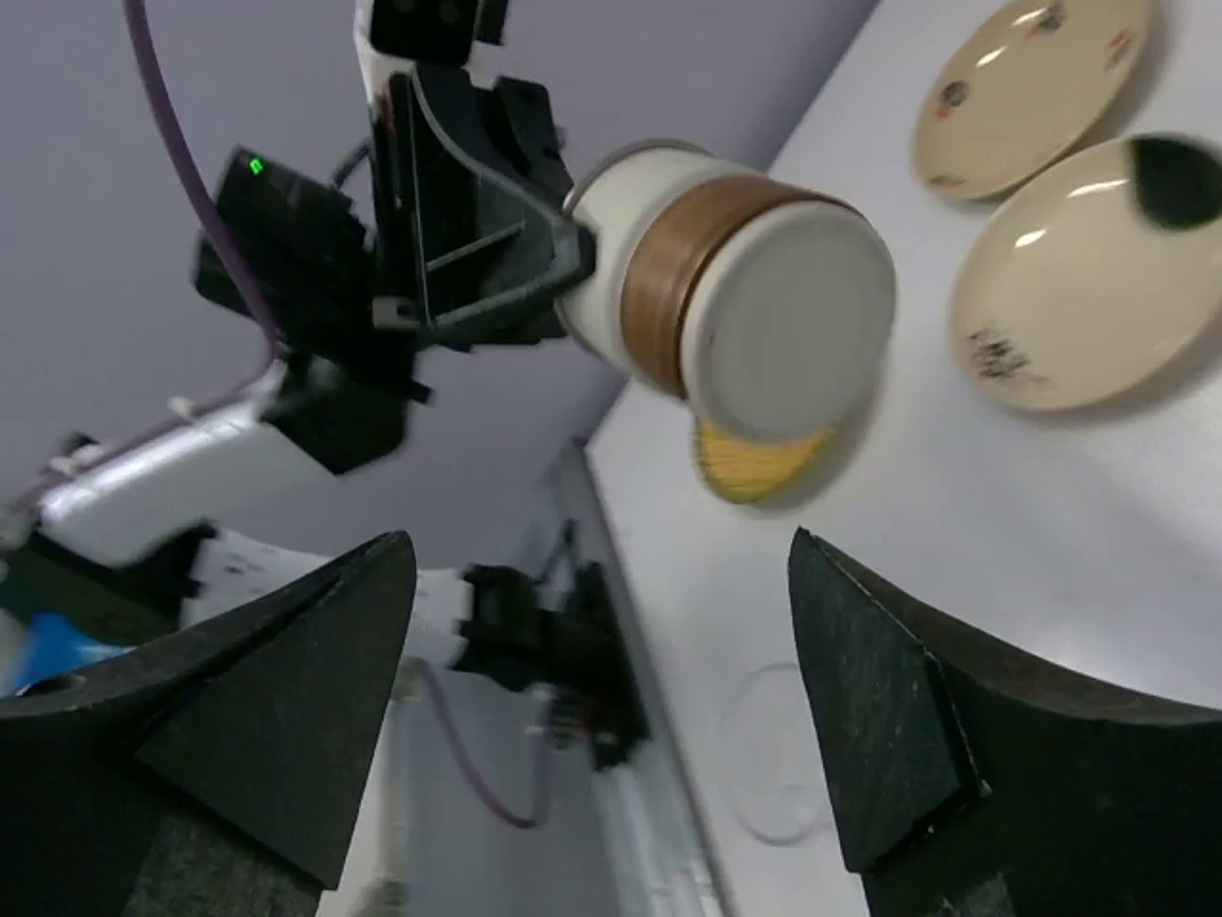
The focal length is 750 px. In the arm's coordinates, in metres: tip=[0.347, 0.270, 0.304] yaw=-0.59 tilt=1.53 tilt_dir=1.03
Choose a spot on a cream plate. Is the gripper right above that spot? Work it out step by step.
Cream plate: pixel (1079, 297)
Spot straight below the gripper: right of the image
Offset right in the image ~ 0.030 m (measured in the arm's xy plane; from this camera angle, the point appears left of the landing spot)
Offset up in the image ~ 0.233 m
Image right, in the arm's axes = (cos(yaw), sin(yaw)) = (cos(-0.59), sin(-0.59)) = (0.831, -0.556)
Image up, in the arm's axes = (-sin(yaw), cos(yaw)) = (0.556, 0.831)
Move = offset right * image right + offset up * image up = 0.030 * (0.831, -0.556) + 0.233 * (0.556, 0.831) = (0.154, 0.177) m
Goal = tip + move = (0.347, 0.270) + (0.154, 0.177) = (0.501, 0.447) m
Length of the move = sqrt(0.154**2 + 0.177**2) = 0.235 m
Lined up (within 0.02 m)? 0.235 >= 0.02, so no
